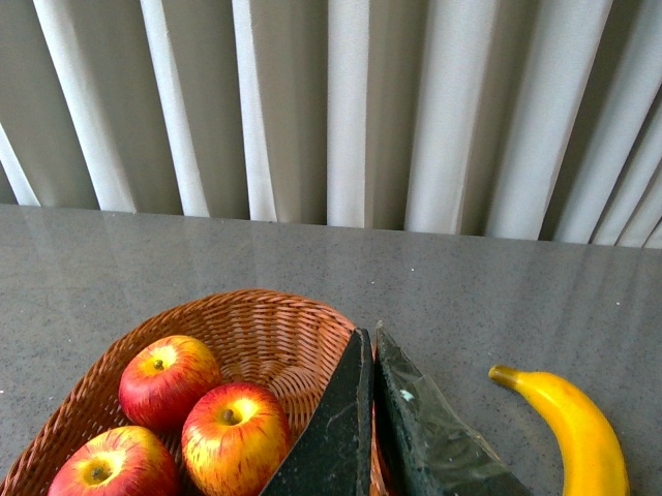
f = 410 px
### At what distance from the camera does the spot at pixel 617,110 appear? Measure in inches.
About 21.1 inches.

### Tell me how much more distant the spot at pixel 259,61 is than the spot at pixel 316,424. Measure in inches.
About 17.8 inches.

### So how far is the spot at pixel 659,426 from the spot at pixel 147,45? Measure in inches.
About 29.3 inches.

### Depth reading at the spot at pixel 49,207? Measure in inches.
About 29.0 inches.

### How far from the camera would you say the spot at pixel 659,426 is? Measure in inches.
About 14.3 inches.

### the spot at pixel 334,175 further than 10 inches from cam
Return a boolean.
True

